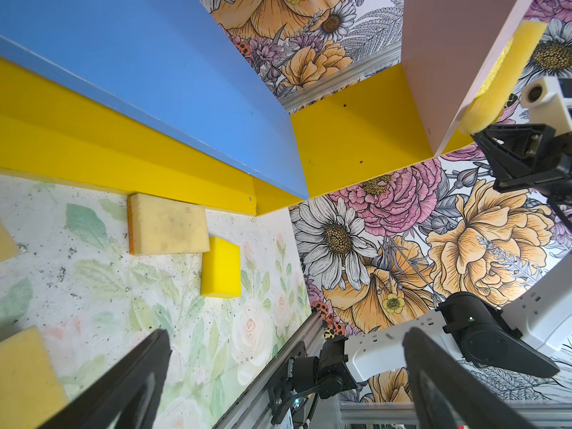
Operator: Along the viewing direction, how far away is point column 33, row 219 (cm)? Round it. Just the number.
Robot: 22
Operator: Checking: how far is point column 69, row 377 from my camera right now (cm)? Round it. Just the number.
Robot: 21
Operator: i need the depth for point column 460, row 45
(in cm) Round it. Just the number.
Robot: 23
